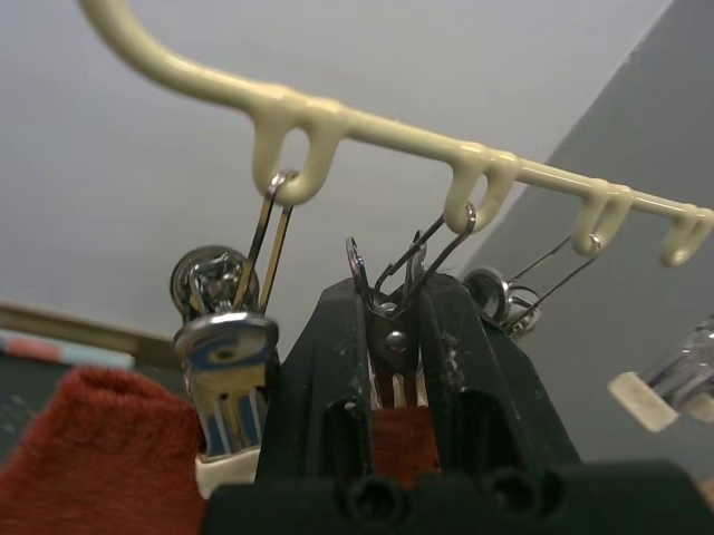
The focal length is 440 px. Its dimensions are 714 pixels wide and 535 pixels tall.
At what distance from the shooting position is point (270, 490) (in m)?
0.05

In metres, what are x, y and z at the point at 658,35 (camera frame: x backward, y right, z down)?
(-0.745, 0.520, -0.394)

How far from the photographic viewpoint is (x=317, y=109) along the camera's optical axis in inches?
3.21

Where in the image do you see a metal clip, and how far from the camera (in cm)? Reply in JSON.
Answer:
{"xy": [389, 336], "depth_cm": 9.3}

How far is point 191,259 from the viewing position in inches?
3.78

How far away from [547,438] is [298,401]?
0.118 feet

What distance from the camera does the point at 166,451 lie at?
0.09m

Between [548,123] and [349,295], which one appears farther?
[548,123]

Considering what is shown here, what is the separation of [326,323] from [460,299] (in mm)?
26

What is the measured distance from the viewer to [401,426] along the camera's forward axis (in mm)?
89

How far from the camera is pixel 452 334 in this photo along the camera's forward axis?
0.07 m

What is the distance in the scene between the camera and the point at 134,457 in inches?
3.48

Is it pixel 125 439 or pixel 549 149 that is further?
pixel 549 149

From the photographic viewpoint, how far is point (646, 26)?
0.76 m

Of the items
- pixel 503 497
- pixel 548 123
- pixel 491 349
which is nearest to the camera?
pixel 503 497

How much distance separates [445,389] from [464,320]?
0.01 metres

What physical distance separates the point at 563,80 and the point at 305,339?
2.923 feet

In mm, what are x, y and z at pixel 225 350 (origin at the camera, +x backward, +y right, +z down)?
(-77, -23, 15)
